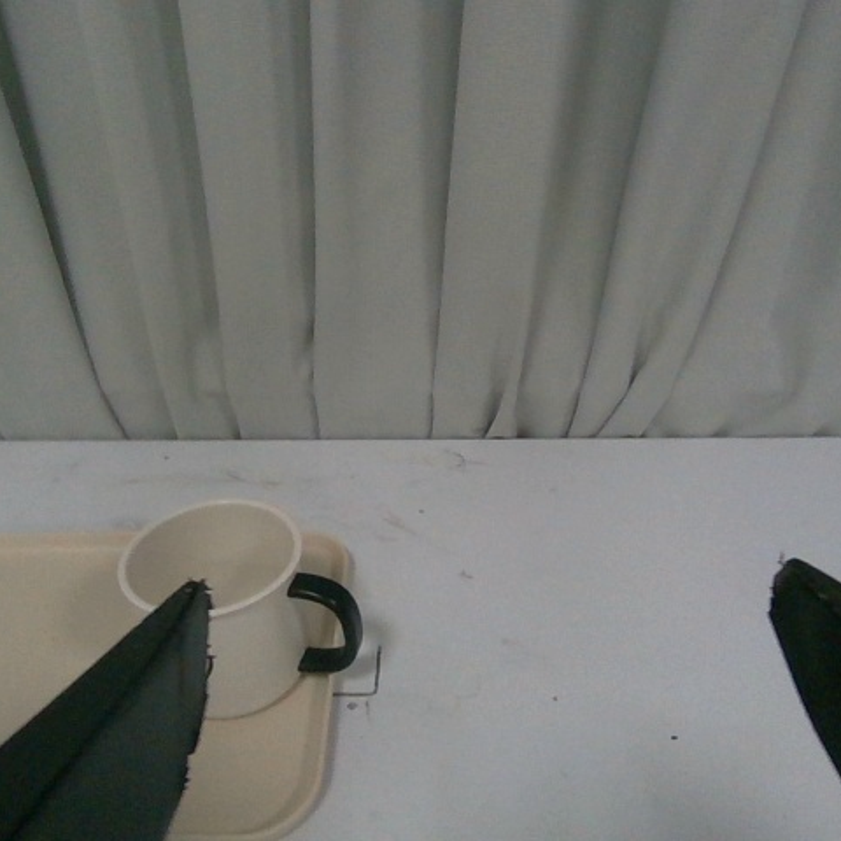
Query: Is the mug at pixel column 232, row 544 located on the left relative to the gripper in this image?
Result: yes
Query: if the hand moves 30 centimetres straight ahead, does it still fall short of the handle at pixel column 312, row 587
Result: no
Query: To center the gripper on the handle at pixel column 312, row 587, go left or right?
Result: left
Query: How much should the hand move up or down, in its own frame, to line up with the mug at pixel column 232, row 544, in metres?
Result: down 0.202 metres
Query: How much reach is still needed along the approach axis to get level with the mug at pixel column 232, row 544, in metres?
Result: 0.255 metres
